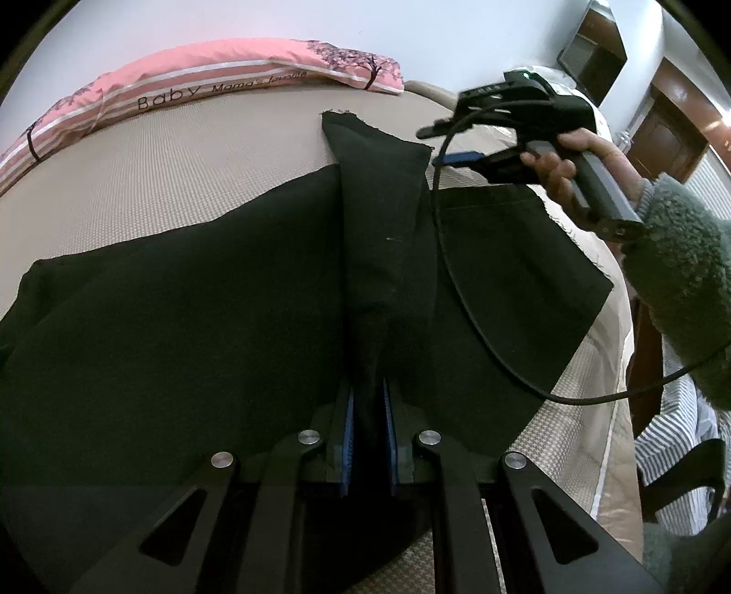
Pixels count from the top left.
Compute the depth of point (413,219) in camera coordinates.
(A) 0.107 m
(B) 0.514 m
(C) 0.180 m
(D) 0.305 m
C
Need to know how much deeper point (302,109) is than point (284,274).
(A) 0.129 m
(B) 0.311 m
(C) 0.484 m
(D) 0.200 m
A
Assess if point (218,128) is at a larger distance from the camera than point (247,196).
(A) Yes
(B) No
A
